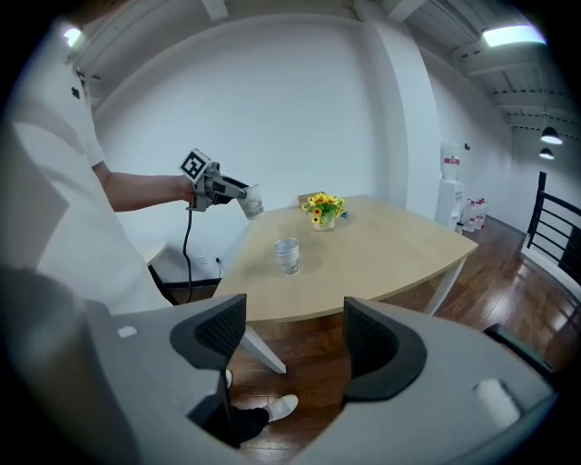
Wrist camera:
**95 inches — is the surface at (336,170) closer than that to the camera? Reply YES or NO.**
YES.

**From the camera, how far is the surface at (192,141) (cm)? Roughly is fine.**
90 centimetres.

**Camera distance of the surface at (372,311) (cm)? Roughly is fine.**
6 centimetres.

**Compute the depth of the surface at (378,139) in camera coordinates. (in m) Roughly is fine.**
0.95 metres.

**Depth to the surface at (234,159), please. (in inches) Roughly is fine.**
39 inches.

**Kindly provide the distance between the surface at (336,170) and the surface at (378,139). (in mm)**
493 millimetres.

